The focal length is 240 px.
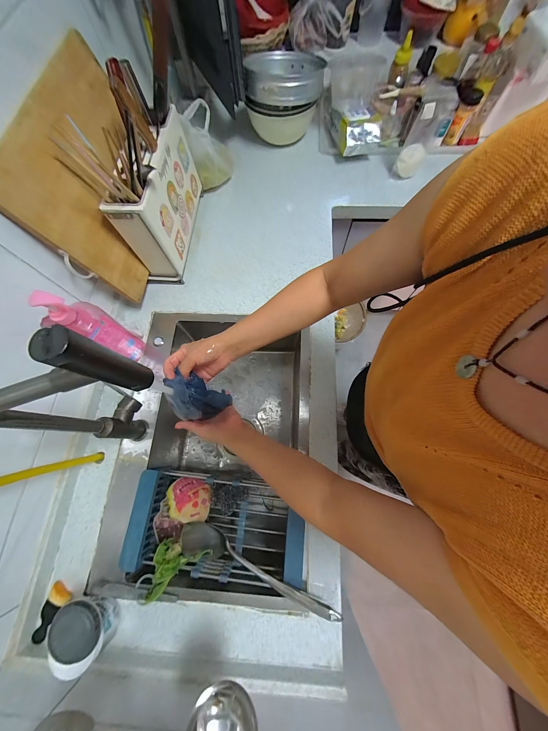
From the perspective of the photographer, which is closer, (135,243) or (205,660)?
(205,660)

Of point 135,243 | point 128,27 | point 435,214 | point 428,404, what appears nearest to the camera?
point 435,214

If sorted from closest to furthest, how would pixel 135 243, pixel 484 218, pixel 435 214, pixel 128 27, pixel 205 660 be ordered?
1. pixel 484 218
2. pixel 435 214
3. pixel 205 660
4. pixel 135 243
5. pixel 128 27

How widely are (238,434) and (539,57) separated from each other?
1422 millimetres

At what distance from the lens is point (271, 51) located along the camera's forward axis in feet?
2.632

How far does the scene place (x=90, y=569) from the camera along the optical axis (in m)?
0.502

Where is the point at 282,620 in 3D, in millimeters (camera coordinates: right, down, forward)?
(16, 490, 455)

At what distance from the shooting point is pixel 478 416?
0.188 metres

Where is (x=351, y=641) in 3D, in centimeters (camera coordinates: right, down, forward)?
(17.6, 63.1, 54.0)

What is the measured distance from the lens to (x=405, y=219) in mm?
260

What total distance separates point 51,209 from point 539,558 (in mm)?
769

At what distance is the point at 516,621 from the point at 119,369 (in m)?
0.364

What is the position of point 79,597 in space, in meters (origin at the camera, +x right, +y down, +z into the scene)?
(-0.394, 0.467, 0.478)

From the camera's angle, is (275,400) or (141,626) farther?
(275,400)

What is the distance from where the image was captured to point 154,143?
1.745ft

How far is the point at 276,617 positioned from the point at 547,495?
0.538 meters

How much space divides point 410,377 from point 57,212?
2.235ft

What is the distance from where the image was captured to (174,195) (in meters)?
0.607

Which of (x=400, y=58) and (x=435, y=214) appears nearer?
(x=435, y=214)

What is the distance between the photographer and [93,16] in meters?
0.559

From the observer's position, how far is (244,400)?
786 millimetres

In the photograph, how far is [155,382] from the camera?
0.679 metres

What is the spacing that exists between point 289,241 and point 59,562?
3.214 ft
